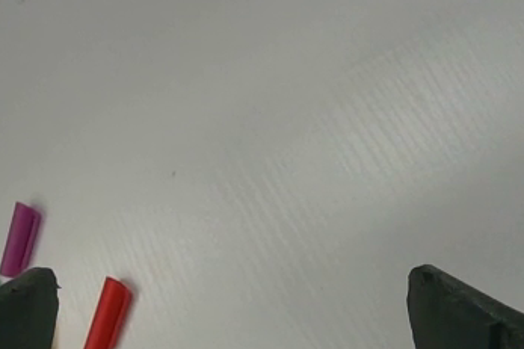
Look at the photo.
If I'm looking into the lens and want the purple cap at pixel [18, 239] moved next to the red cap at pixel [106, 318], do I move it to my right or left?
left

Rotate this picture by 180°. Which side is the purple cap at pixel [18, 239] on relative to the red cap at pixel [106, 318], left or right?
right

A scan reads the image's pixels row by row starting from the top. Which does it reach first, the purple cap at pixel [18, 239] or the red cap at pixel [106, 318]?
the purple cap

